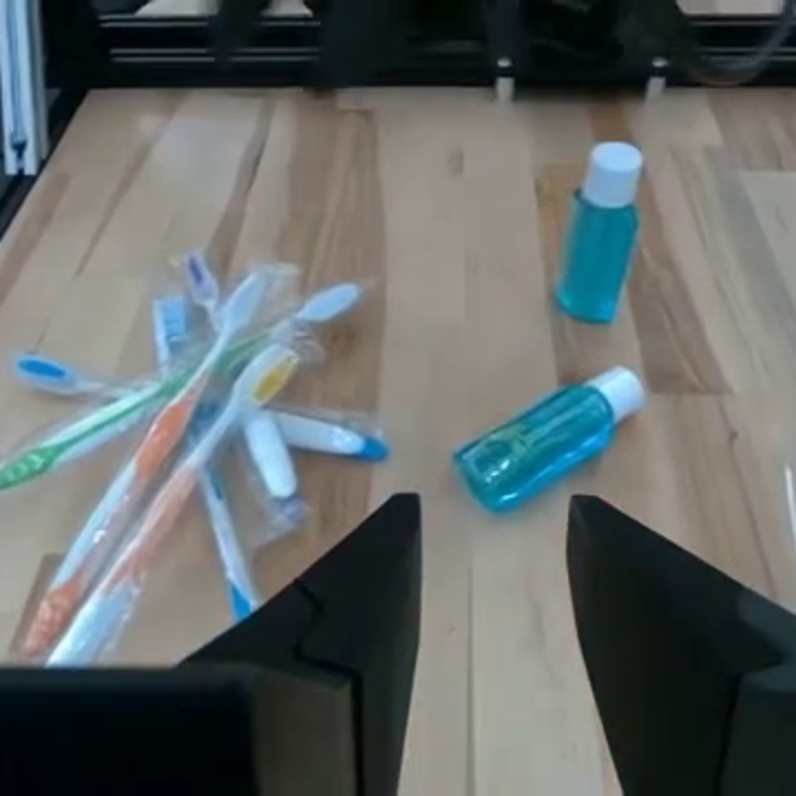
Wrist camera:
I'm teleoperating. How do I nudge the gripper in its own frame to get to the toothbrush at (x=105, y=609)? Use centimetres. Format: JSON Positive means right and up and forward.
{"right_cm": -13.7, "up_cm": -12.0, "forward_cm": 13.8}
pointing at the white cap at (x=615, y=158): required horizontal and vertical move
Use centimetres. Format: JSON Positive means right and up.
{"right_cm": 7.2, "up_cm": 4.5}
Give the along-axis distance from the fingertip plane to the white cap at (x=615, y=158). Use centimetres. Format: JSON
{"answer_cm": 23.6}
